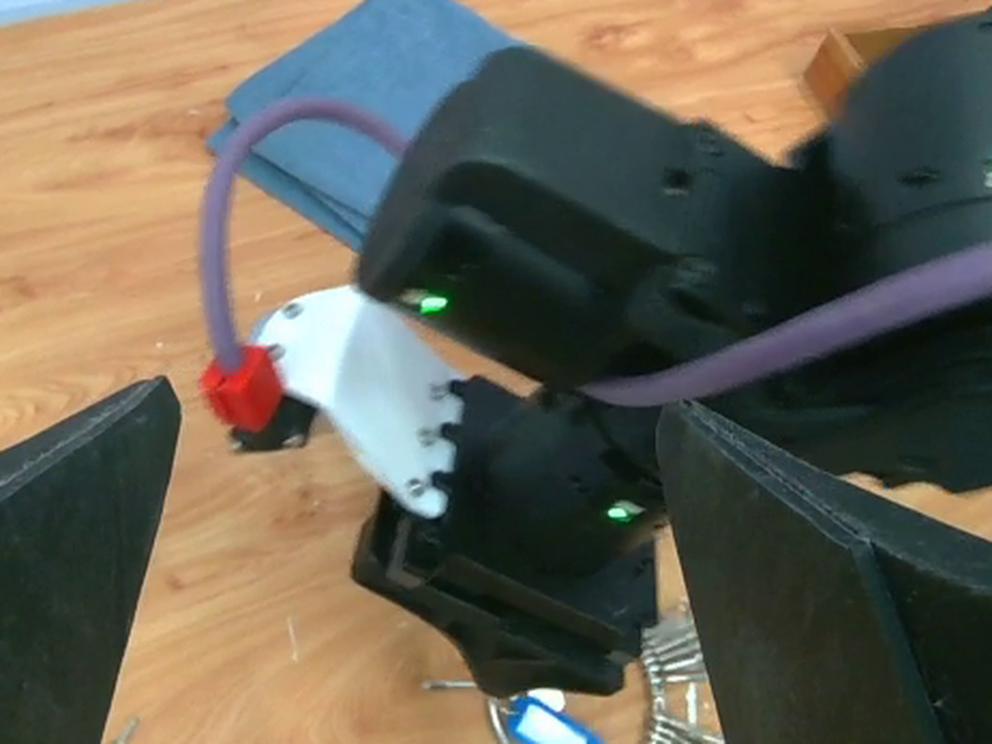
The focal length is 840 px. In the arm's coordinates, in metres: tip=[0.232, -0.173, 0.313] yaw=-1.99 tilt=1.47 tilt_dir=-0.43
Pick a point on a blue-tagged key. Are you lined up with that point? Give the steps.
Blue-tagged key: at (566, 742)
Where the gripper would land if lowered straight down: (392, 603)
Error right in the picture ≈ 0.087 m
Error up in the picture ≈ -0.017 m
Picture right, in the arm's axes = (cos(yaw), sin(yaw)) = (cos(-1.99), sin(-1.99)) = (-0.407, -0.913)
Picture up, in the arm's axes = (-sin(yaw), cos(yaw)) = (0.913, -0.407)
Move = error right · picture right + error up · picture up = 0.087 · (-0.407, -0.913) + (-0.017) · (0.913, -0.407) = (-0.051, -0.073) m
New position = tip + move = (0.232, -0.173) + (-0.051, -0.073) = (0.181, -0.246) m
Length of the move = √((-0.051)² + (-0.073)²) = 0.089 m
Lined up (within 0.02 m)? 0.089 ≥ 0.02, so no
